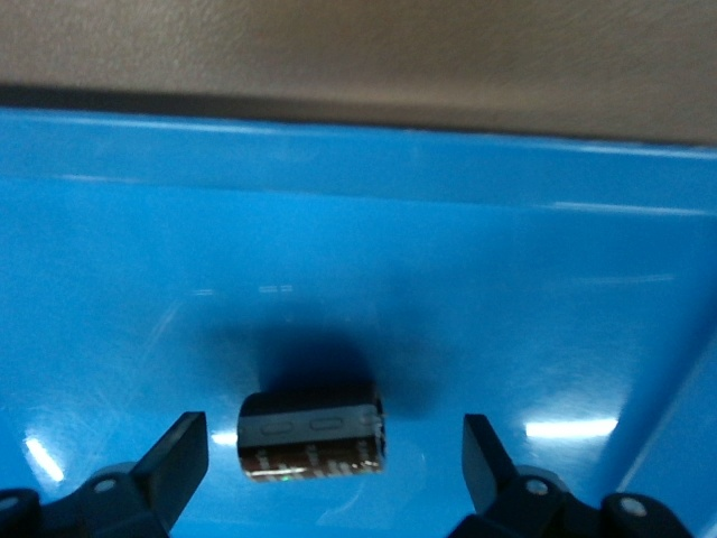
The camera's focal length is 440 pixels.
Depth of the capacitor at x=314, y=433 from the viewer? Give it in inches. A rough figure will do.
6 in
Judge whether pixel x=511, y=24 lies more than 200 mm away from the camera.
no
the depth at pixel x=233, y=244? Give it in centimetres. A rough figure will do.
13 cm
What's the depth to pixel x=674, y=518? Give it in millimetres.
94 mm
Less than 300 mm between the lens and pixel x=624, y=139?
yes
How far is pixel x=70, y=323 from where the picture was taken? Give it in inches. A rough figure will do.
6 in
